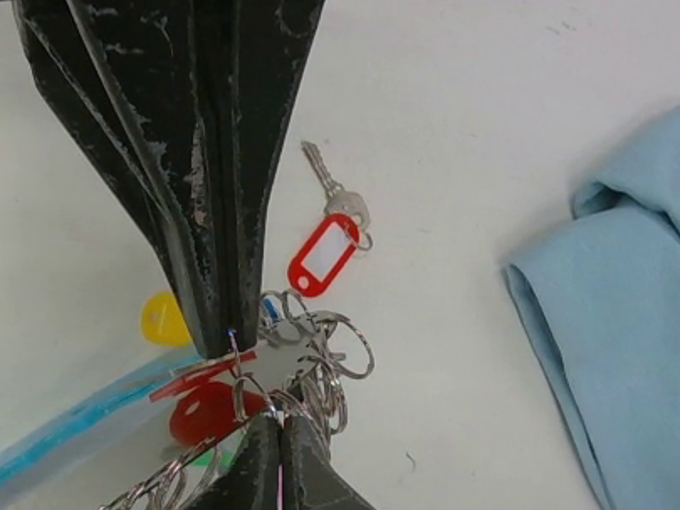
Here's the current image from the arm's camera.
### Printed on a clear overhead transparency and flipped over, which side of the yellow tag at pixel (162, 317) would the key at pixel (348, 202) show up on, left or right?
(1) left (2) right
1

### To move the view from the key at pixel (348, 202) over to the yellow tag at pixel (162, 317), should the camera pan left or right?
(1) right (2) left
2

